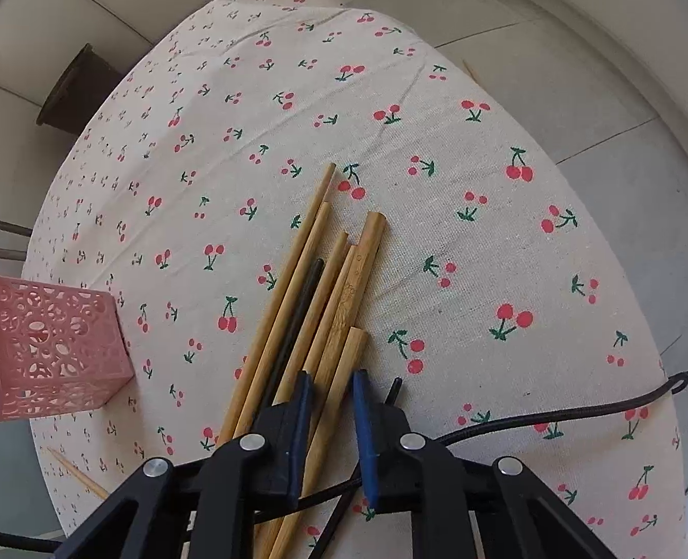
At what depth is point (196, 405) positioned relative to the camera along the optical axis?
0.477 ft

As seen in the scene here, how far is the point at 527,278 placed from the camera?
107 millimetres

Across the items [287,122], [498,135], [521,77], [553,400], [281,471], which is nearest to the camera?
[281,471]

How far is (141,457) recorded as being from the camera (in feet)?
0.51

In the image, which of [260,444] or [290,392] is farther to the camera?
[290,392]

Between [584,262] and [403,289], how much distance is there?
0.252ft

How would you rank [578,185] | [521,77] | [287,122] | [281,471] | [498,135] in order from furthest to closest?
[521,77]
[578,185]
[287,122]
[498,135]
[281,471]

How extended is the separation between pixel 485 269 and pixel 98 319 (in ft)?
0.74

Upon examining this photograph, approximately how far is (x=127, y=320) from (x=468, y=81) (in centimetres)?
25.2

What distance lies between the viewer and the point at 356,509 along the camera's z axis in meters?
0.11

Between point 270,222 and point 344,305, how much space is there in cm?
5.7

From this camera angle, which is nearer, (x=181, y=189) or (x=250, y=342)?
(x=250, y=342)

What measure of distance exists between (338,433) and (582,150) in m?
0.48

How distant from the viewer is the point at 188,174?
0.17 meters

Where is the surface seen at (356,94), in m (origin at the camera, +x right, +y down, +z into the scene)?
(0.008, -0.098, 0.148)

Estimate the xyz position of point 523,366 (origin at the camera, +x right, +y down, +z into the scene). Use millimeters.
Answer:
(68, 31, 102)

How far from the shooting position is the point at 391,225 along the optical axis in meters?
0.13

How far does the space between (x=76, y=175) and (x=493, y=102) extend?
15.53 inches

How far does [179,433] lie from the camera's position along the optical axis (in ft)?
0.48

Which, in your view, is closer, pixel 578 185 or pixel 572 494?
pixel 572 494

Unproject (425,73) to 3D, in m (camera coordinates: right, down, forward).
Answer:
(0.044, -0.109, 0.138)

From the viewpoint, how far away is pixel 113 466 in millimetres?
165

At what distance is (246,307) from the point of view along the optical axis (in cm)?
14.5
